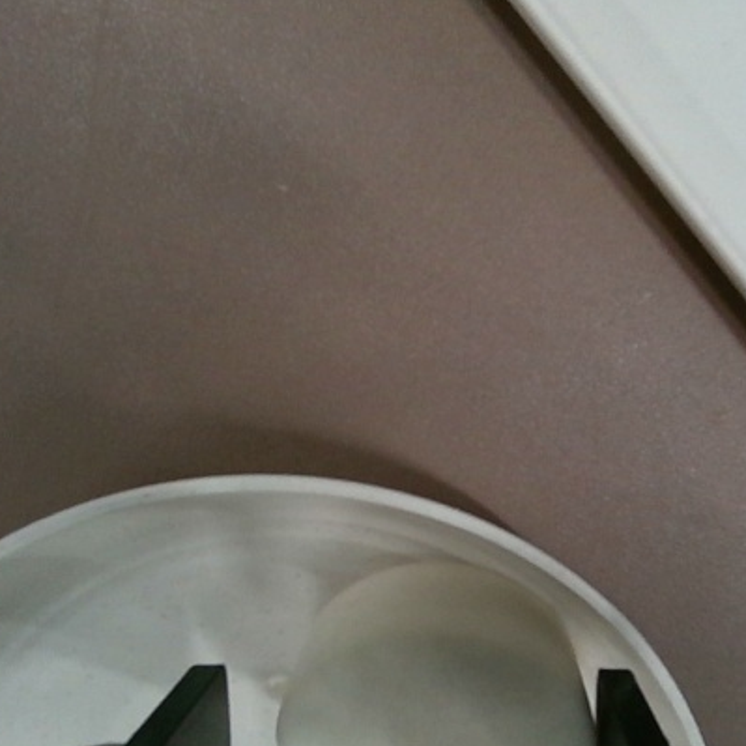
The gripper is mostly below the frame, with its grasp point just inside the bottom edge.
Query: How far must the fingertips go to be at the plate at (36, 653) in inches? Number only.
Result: 3.2
